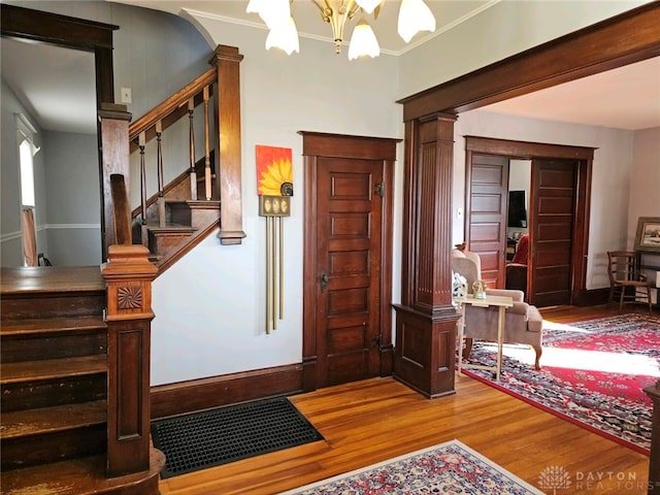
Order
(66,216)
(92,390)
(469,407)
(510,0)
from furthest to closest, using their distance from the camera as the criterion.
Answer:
(66,216)
(469,407)
(510,0)
(92,390)

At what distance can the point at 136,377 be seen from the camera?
185cm

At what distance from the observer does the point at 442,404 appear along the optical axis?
338 cm

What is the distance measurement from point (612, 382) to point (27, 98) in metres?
7.57

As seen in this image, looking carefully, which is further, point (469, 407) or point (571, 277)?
point (571, 277)

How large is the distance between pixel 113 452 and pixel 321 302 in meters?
2.01

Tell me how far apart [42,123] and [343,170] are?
257 inches

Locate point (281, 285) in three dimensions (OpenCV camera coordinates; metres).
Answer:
(-0.39, 0.30, 3.45)

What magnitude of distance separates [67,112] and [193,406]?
18.6 feet

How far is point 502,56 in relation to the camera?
2707 millimetres

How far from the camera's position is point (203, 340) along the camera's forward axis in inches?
126

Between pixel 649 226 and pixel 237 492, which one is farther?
pixel 649 226

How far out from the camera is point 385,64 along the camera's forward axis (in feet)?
12.2

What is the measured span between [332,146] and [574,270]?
513 cm

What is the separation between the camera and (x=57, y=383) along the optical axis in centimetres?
202

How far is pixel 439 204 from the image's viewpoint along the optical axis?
3.54m

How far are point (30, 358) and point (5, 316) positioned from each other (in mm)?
266

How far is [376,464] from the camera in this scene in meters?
2.56

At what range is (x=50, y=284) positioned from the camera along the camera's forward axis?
7.86ft

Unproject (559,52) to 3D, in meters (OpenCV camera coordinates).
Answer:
(1.27, -1.08, 2.42)

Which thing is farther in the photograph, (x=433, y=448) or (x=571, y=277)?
(x=571, y=277)

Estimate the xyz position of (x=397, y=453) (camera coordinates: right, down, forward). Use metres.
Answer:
(0.41, 1.26, 2.68)

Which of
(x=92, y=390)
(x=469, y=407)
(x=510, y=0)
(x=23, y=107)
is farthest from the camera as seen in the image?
(x=23, y=107)
